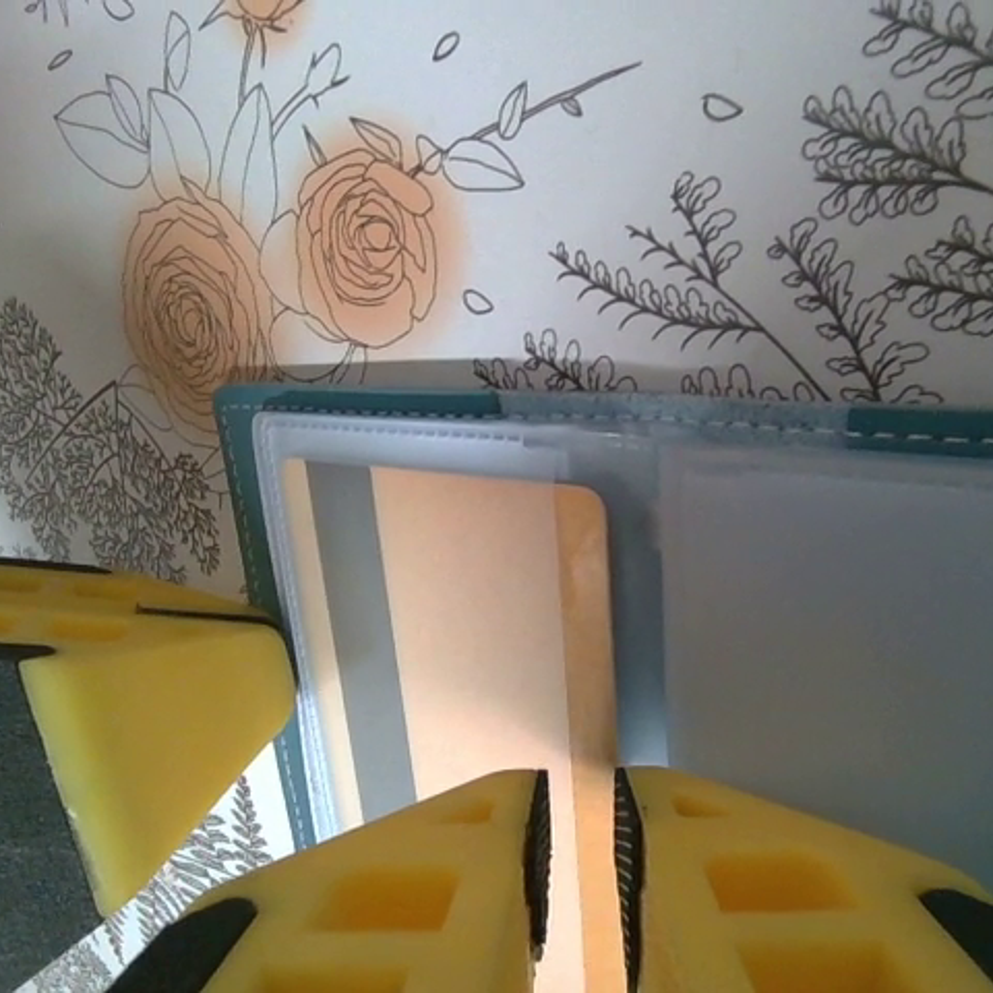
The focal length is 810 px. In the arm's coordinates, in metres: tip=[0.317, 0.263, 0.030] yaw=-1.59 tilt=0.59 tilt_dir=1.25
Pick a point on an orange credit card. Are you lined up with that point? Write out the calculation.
Orange credit card: at (466, 623)
Spot straight below the gripper: (592, 793)
Gap right in the picture ≈ -0.018 m
Gap up in the picture ≈ 0.017 m
Picture right, in the arm's axes = (cos(yaw), sin(yaw)) = (cos(-1.59), sin(-1.59)) = (-0.019, -1.000)
Picture up, in the arm's axes = (-sin(yaw), cos(yaw)) = (1.000, -0.019)
Move = gap right × picture right + gap up × picture up = -0.018 × (-0.019, -1.000) + 0.017 × (1.000, -0.019) = (0.017, 0.018) m
New position = tip + move = (0.317, 0.263) + (0.017, 0.018) = (0.334, 0.281) m
Length of the move = √(0.017² + 0.018²) = 0.025 m
Lined up (within 0.02 m)? 0.025 ≥ 0.02, so no
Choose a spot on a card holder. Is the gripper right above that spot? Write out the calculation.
Card holder: at (940, 623)
Spot straight below the gripper: (592, 793)
Gap right in the picture ≈ 0.035 m
Gap up in the picture ≈ 0.031 m
Picture right, in the arm's axes = (cos(yaw), sin(yaw)) = (cos(-1.59), sin(-1.59)) = (-0.019, -1.000)
Picture up, in the arm's axes = (-sin(yaw), cos(yaw)) = (1.000, -0.019)
Move = gap right × picture right + gap up × picture up = 0.035 × (-0.019, -1.000) + 0.031 × (1.000, -0.019) = (0.030, -0.036) m
New position = tip + move = (0.317, 0.263) + (0.030, -0.036) = (0.347, 0.227) m
Length of the move = √(0.030² + (-0.036)²) = 0.047 m
Lined up (within 0.02 m)? 0.047 ≥ 0.02, so no
